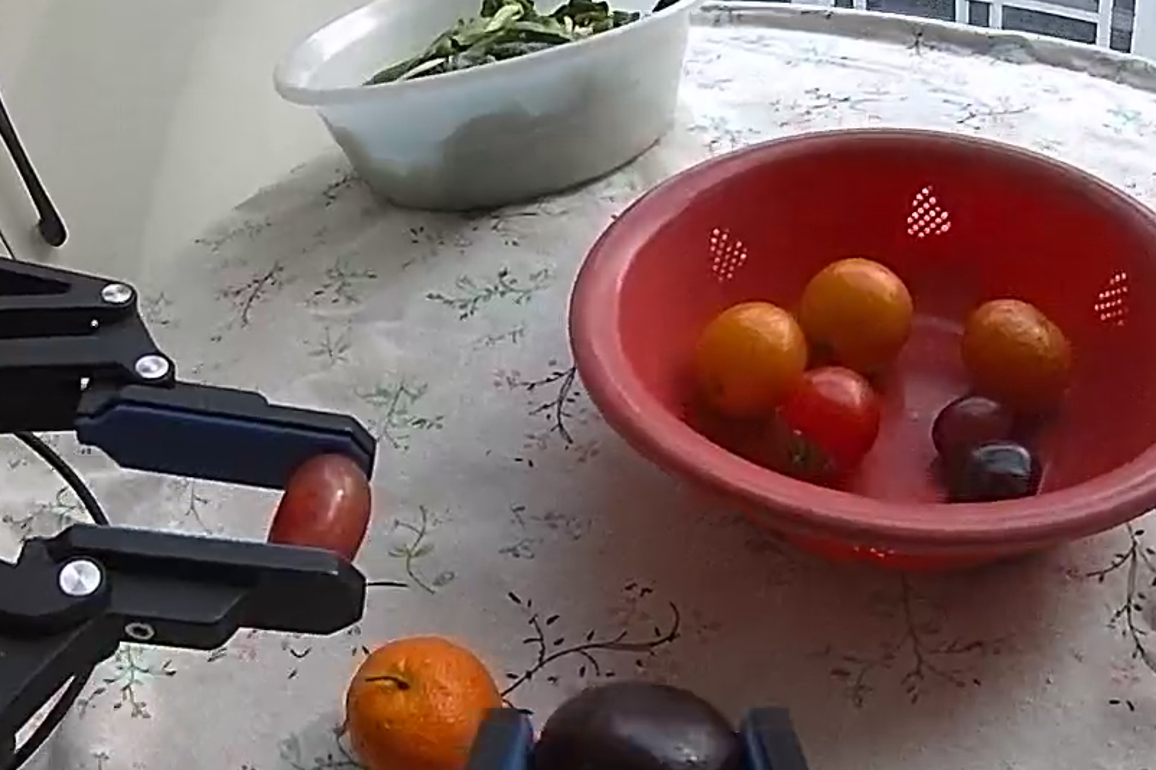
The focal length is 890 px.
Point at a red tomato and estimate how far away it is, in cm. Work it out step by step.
Pixel: (832, 416)
Edge pixels: (818, 369), (847, 470)
Apparent size = √((847 - 818)² + (470 - 369)²) = 105 px
Actual size ≈ 3.1 cm
Depth = focal length × actual size / apparent size = 890 × 3.1 / 105 = 26.3 cm
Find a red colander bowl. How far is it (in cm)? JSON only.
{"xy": [976, 221], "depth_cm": 29.9}
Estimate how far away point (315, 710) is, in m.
0.239
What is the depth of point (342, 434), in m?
0.168
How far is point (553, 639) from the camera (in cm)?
24.5
